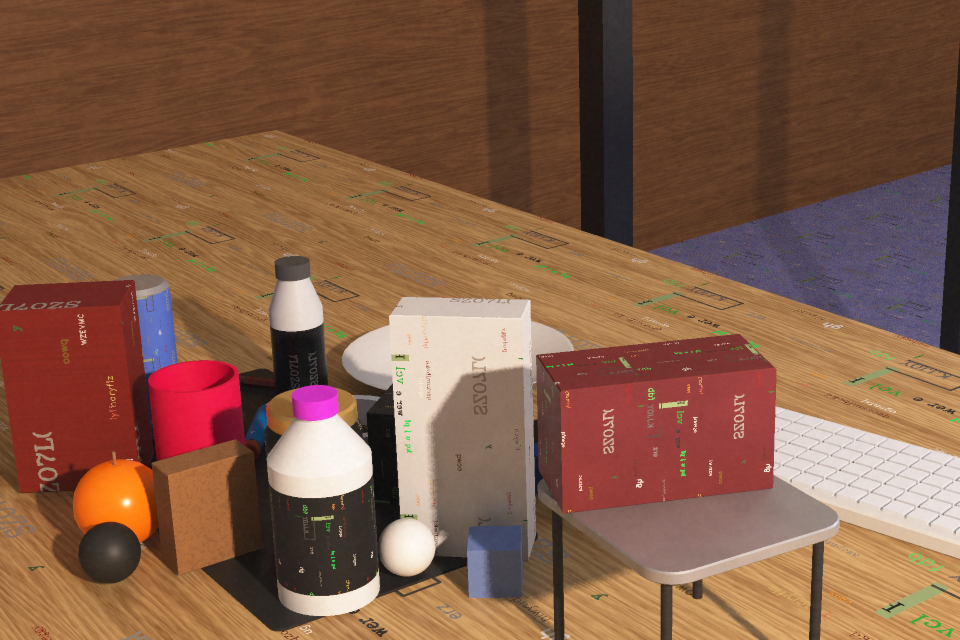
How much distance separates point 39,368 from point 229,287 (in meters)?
0.527

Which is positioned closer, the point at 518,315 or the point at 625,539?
the point at 625,539

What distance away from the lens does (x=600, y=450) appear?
932 mm

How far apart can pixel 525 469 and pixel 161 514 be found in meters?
0.258

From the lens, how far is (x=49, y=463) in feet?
4.073

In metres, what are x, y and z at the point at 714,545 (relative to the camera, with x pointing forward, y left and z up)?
(0.898, -0.133, -0.128)

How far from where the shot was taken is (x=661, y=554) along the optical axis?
35.04 inches

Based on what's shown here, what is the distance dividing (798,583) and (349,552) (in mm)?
305

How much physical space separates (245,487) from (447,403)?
0.162 m

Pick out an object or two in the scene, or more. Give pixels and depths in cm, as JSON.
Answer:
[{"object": "block", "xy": [495, 562], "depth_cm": 106.4}]

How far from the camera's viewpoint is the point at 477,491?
110.3 cm

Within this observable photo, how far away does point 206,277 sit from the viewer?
1.770 m

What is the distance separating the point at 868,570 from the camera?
1091 mm

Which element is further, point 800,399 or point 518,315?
point 800,399

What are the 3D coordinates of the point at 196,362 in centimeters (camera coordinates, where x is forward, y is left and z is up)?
(123.4, 22.0, -3.3)

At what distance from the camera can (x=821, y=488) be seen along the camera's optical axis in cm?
117.5

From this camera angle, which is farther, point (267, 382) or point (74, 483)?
point (267, 382)

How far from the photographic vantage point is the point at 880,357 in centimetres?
146.8
